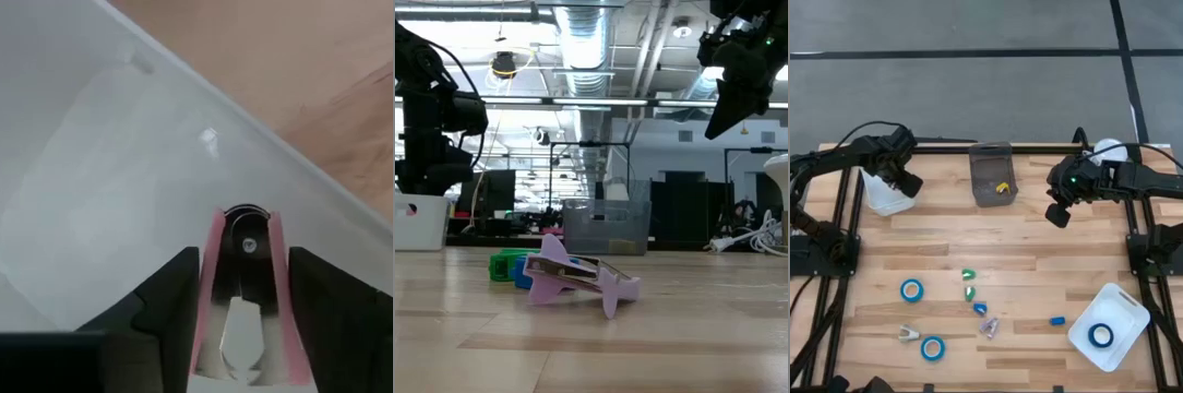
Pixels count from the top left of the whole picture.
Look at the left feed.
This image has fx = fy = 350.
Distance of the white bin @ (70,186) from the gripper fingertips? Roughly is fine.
About 9 centimeters.
